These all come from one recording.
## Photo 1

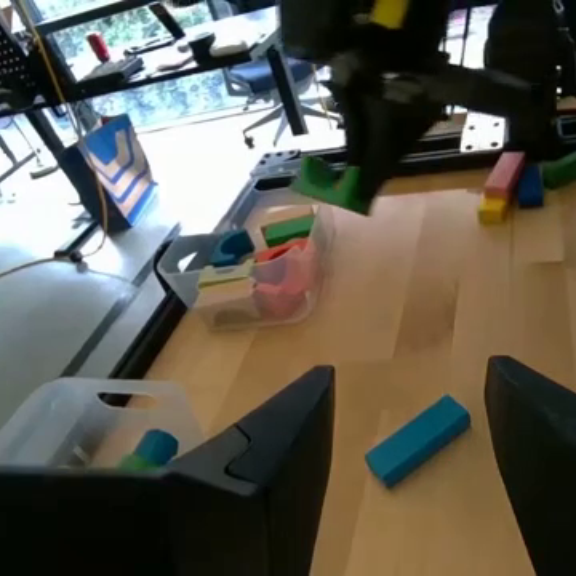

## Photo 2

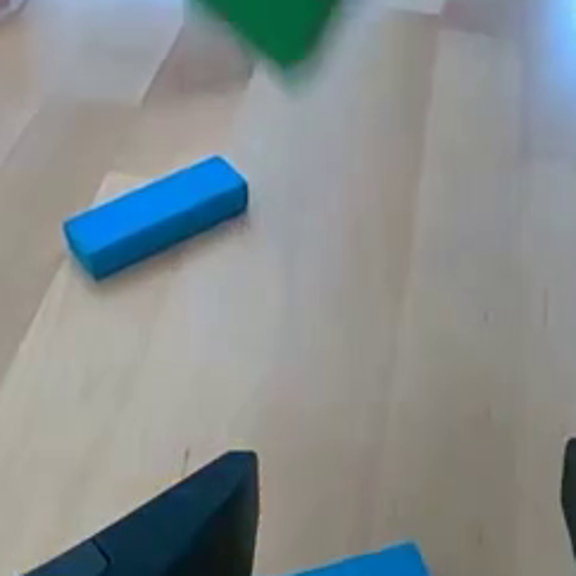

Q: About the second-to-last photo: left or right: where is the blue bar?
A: Right
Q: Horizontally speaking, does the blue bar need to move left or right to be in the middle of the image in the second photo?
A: Right
